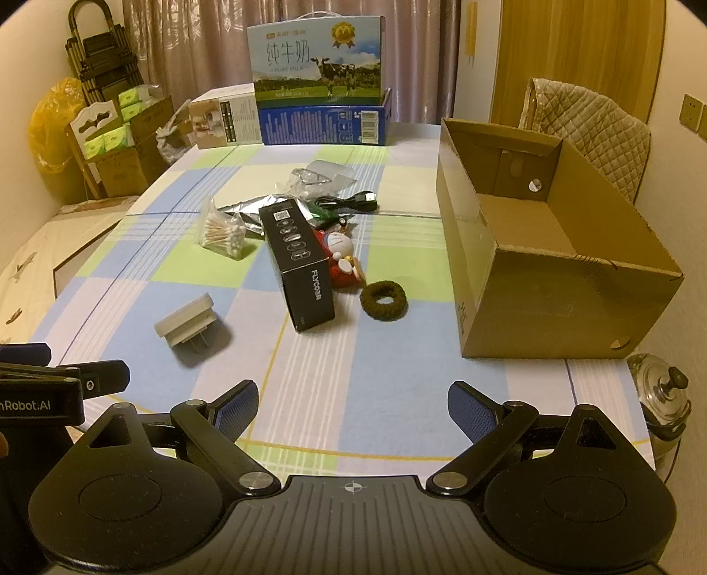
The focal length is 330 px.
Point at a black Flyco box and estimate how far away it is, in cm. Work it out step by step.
Pixel: (297, 261)
Edge pixels: (278, 270), (326, 255)
Size in pixels = √((326 - 278)² + (270 - 255)²) = 50 px
Actual size ≈ 4.3 cm
Depth = focal length · actual size / size in pixels = 330 · 4.3 / 50 = 28.4 cm
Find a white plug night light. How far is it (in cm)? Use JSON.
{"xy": [185, 322], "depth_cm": 27.5}
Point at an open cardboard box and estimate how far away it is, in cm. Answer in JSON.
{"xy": [543, 266], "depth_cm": 20.9}
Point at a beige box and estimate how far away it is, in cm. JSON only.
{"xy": [223, 117], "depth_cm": 63.3}
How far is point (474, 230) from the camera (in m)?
0.261
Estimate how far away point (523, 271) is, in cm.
21.6
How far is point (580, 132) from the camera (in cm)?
61.1
